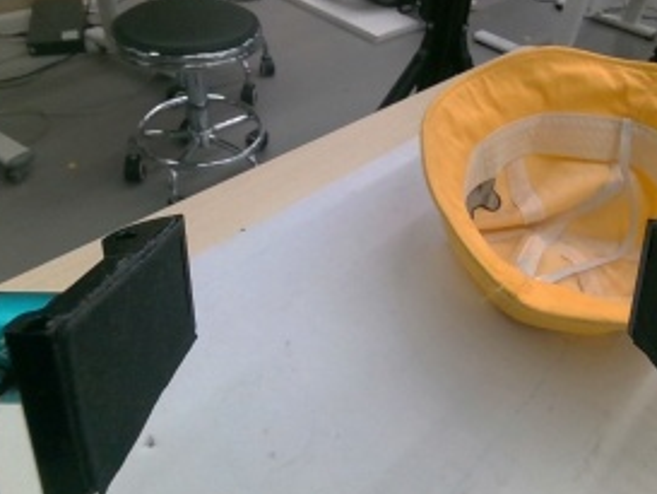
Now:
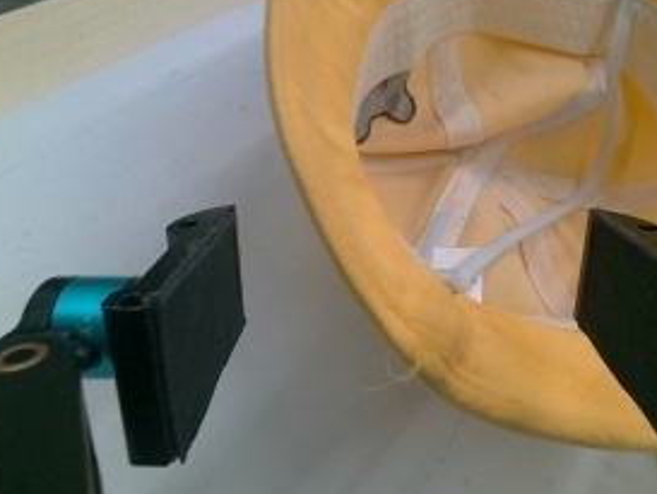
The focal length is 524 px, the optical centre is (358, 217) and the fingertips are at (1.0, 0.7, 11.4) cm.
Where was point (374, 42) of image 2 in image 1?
[472, 162]
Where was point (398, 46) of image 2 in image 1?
[486, 164]
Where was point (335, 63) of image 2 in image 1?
[454, 172]
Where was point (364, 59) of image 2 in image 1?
[467, 171]
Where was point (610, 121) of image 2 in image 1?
[632, 200]
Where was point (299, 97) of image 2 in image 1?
[439, 185]
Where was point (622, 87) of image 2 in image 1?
[637, 178]
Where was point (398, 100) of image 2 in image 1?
[489, 196]
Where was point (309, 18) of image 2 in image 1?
[439, 150]
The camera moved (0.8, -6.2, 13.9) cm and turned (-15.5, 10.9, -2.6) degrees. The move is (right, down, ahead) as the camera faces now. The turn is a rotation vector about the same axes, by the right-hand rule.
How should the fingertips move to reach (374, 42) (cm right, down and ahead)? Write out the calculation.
Same point in image 1: (472, 162)
Lens distortion: small
Without the rotation = (472, 162) rotated by (15.5, -10.9, 2.6) degrees = (380, 17)
Shift in y = 17 - 42 = -25 px
Pixels from centre = 17 - 217 = -200 px
Depth = (focal length × move down - pixels from centre × move ahead) / shift = (524 × (-6.2) - (-200) × 13.9) / (-25) = (-3248.8 - (-2780)) / (-25) = -468.8 / (-25) = 18.8 cm
Right of the camera = (x - centre x) × depth / focal length = (374 - 358) × 18.8 / 524 = 0.6 cm
Down from the camera = (y - centre y) × depth / focal length = (42 - 217) × 18.8 / 524 = -6.3 cm
From the fingertips = (right, down, depth) - fingertips = (0.6, -6.3, 18.8) - (1.0, 0.7, 11.4) = (-0.4, -7.0, 7.4) cm
Between the fingers? no
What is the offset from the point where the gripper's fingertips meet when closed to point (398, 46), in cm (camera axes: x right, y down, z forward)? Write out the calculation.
Same point in image 1: (486, 164)
Lens distortion: small
Without the rotation = (486, 164) rotated by (15.5, -10.9, 2.6) degrees = (394, 20)
Shift in y = 20 - 46 = -26 px
Pixels from centre = 20 - 217 = -197 px
Depth = (focal length × move down - pixels from centre × move ahead) / shift = (524 × (-6.2) - (-197) × 13.9) / (-26) = (-3248.8 - (-2738.3)) / (-26) = -510.5 / (-26) = 19.6 cm
Right of the camera = (x - centre x) × depth / focal length = (398 - 358) × 19.6 / 524 = 1.5 cm
Down from the camera = (y - centre y) × depth / focal length = (46 - 217) × 19.6 / 524 = -6.4 cm
From the fingertips = (right, down, depth) - fingertips = (1.5, -6.4, 19.6) - (1.0, 0.7, 11.4) = (0.5, -7.1, 8.2) cm
Between the fingers? no
